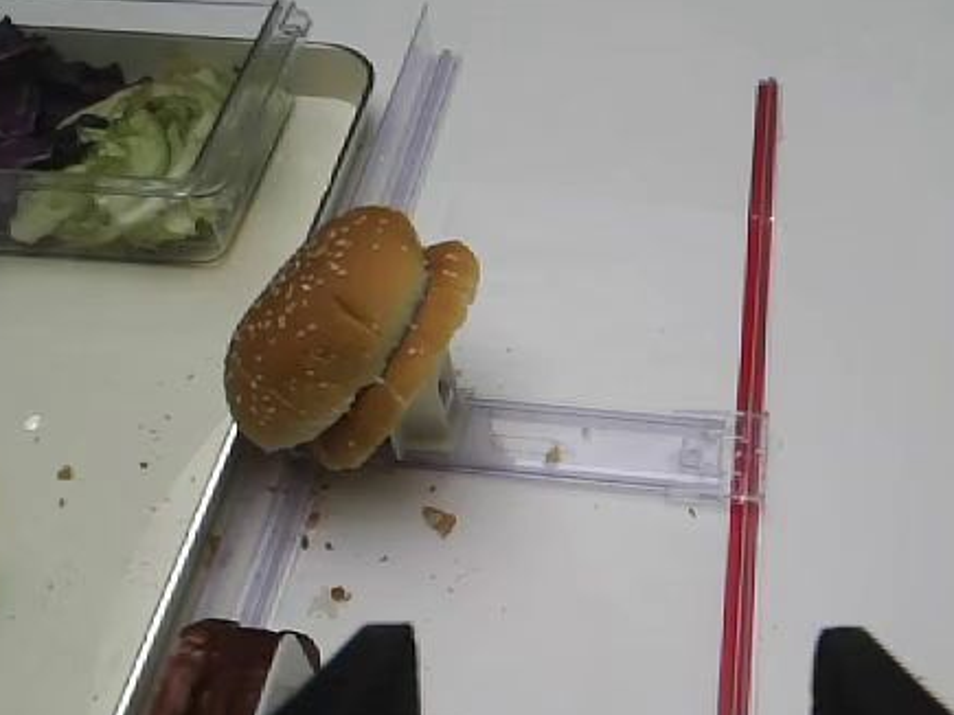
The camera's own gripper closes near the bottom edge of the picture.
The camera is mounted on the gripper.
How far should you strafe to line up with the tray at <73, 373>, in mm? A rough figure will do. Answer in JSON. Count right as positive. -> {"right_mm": -214}
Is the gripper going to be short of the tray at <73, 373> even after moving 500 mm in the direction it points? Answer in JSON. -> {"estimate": false}
